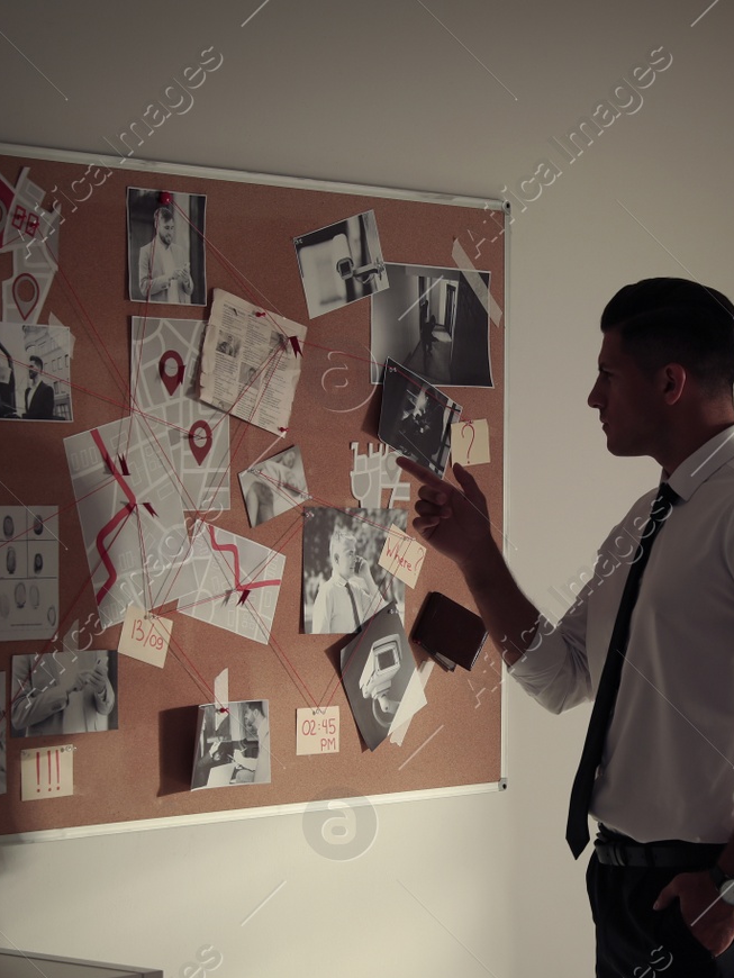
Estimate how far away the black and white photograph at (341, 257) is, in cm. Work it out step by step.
Endpoints: (332, 223), (350, 303)
True size ≈ 15.0 cm
Size in pixels = √((350 − 332)² + (303 − 223)²) = 82 px
Focal length ≈ 1450 px
Distance = focal length × true size / size in pixels = 1450 × 15.0 / 82 = 265.2 cm
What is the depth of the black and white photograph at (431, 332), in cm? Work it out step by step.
Endpoints: (370, 325), (489, 325)
True size ≈ 23.0 cm
Size in pixels = 489 − 370 = 119 px
Distance = focal length × true size / size in pixels = 1450 × 23.0 / 119 = 280.3 cm
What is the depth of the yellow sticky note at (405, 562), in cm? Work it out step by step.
Endpoints: (408, 534), (394, 576)
True size ≈ 8.4 cm
Size in pixels = √((408 − 394)² + (576 − 534)²) = 44 px
Distance = focal length × true size / size in pixels = 1450 × 8.4 / 44 = 276.8 cm
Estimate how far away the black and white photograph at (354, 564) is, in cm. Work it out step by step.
Endpoints: (353, 508), (353, 632)
True size ≈ 23.2 cm
Size in pixels = 632 − 508 = 124 px
Distance = focal length × true size / size in pixels = 1450 × 23.2 / 124 = 271.3 cm
